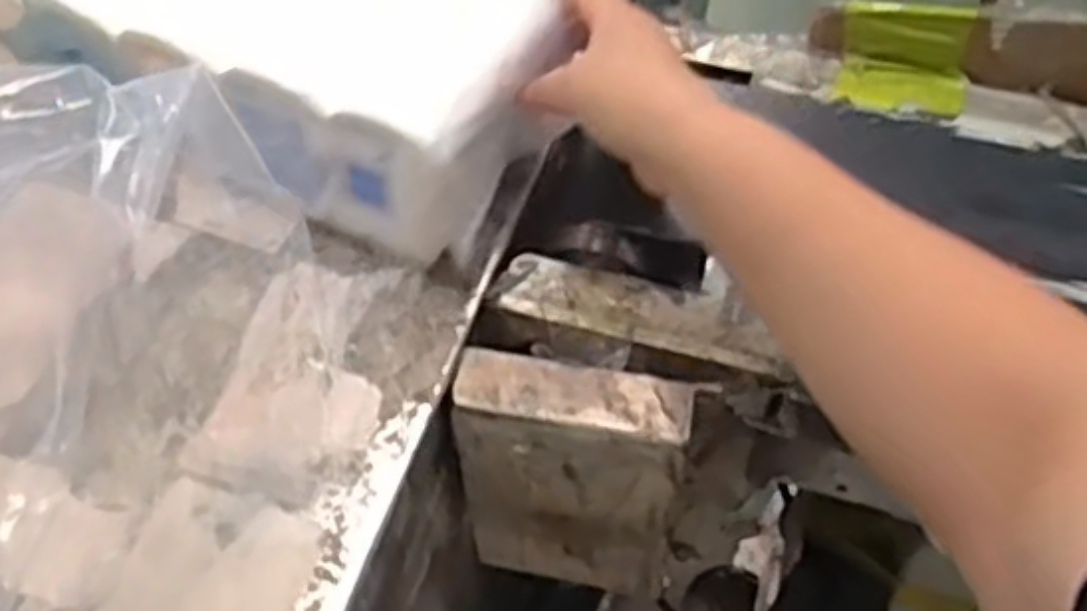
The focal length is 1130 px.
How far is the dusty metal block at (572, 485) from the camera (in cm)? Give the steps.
Edge pixels: (451, 426), (684, 465)
True size ≈ 12.6 cm
Size in pixels = √((684 - 451)² + (465 - 426)²) = 236 px
Depth = focal length · true size / size in pixels = 1130 · 12.6 / 236 = 60.3 cm
